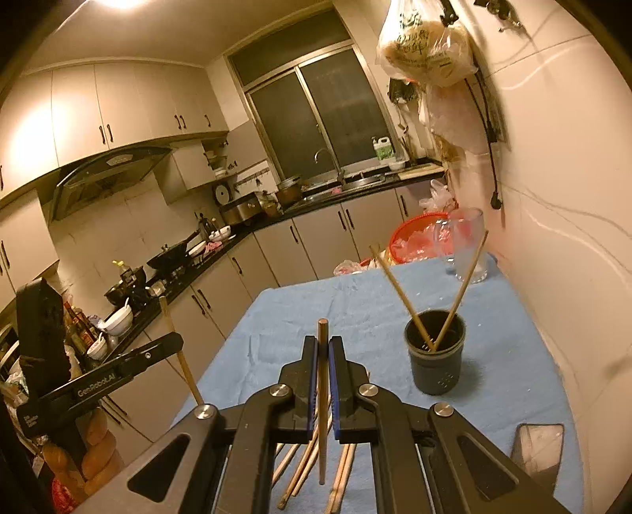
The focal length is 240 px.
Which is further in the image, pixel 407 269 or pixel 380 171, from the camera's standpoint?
pixel 380 171

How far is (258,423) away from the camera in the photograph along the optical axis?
0.06 metres

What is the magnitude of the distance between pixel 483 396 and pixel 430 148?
1.59 m

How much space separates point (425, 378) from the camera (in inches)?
11.12

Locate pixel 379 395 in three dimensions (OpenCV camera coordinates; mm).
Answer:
(20, 40, 76)

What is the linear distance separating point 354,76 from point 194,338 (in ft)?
7.44

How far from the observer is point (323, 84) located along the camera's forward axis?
1.60 meters

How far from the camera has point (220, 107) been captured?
1768 mm

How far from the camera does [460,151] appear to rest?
78.8 cm

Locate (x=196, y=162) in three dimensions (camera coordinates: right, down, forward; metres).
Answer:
(-0.987, -0.932, 1.591)

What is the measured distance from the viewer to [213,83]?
1.63 meters

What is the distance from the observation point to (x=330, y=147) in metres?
1.88

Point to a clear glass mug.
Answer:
(468,245)

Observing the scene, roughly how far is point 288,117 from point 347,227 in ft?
4.01

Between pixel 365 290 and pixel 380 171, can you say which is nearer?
pixel 365 290

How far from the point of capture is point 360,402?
7.6cm

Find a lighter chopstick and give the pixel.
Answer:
[323,395]

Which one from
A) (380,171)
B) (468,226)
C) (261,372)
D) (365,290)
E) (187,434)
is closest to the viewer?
(187,434)

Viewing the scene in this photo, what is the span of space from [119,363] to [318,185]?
6.968 feet
